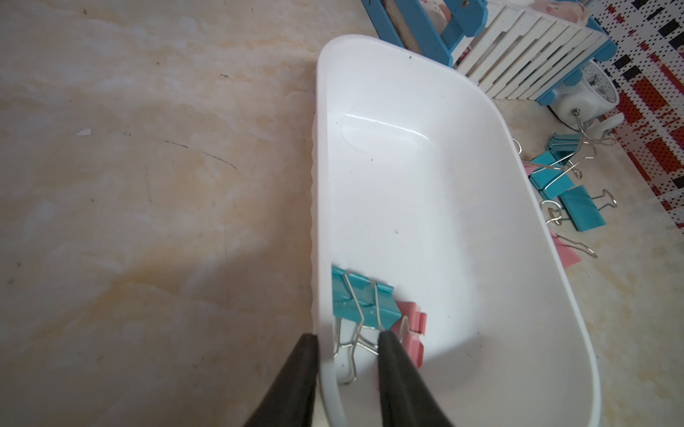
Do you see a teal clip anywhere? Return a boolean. True
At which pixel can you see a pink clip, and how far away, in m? 413,326, 0.156 m
